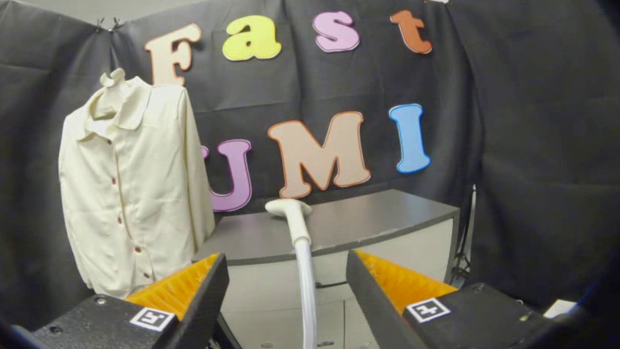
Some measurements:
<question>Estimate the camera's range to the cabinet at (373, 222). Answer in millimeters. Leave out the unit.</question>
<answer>480</answer>
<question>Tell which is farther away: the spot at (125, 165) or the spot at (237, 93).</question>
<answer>spot at (237, 93)</answer>
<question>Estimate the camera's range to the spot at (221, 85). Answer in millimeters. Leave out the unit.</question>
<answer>800</answer>
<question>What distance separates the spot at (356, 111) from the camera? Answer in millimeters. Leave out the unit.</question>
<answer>855</answer>
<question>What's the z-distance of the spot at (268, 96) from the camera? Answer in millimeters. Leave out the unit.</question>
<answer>822</answer>
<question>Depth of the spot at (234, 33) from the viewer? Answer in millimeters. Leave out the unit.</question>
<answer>786</answer>
